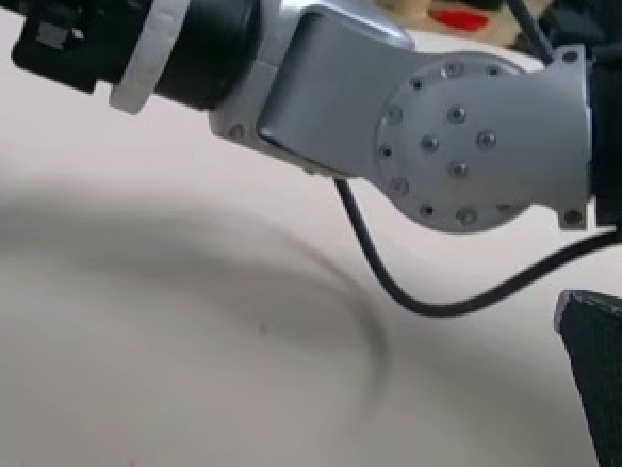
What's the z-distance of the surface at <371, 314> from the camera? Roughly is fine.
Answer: From where the picture was taken, the surface at <371, 314> is about 32 centimetres away.
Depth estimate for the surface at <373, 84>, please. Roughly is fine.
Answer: By my estimate, the surface at <373, 84> is 27 centimetres from the camera.
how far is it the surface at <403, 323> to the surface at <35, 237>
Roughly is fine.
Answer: The vector from the surface at <403, 323> to the surface at <35, 237> has a length of 15 centimetres.
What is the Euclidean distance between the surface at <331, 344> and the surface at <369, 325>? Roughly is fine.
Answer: A straight line from the surface at <331, 344> to the surface at <369, 325> would be 2 centimetres long.
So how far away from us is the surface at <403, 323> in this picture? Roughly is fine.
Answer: The estimated depth of the surface at <403, 323> from the camera is 32 centimetres.
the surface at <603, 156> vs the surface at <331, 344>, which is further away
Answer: In this photo, of the surface at <603, 156> and the surface at <331, 344>, the more distant one is the surface at <331, 344>.
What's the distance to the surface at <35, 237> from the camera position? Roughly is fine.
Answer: From where the picture was taken, the surface at <35, 237> is about 32 centimetres away.
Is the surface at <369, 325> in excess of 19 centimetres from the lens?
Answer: Yes
